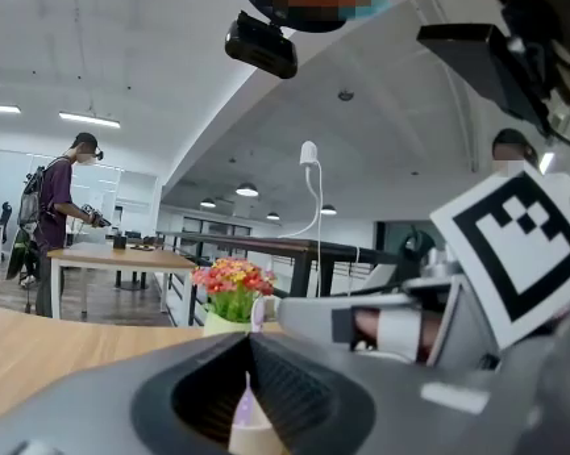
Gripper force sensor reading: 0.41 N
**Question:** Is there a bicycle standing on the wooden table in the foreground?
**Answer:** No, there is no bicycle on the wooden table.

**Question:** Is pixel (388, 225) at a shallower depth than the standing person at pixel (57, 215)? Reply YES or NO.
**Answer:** NO

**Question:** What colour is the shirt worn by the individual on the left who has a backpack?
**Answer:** The shirt is purple.

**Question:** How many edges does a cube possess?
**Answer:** A cube possesses twelve edges.

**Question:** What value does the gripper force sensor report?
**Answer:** 0.41 N

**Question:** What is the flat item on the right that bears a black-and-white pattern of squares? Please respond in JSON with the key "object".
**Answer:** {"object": "fiducial marker"}

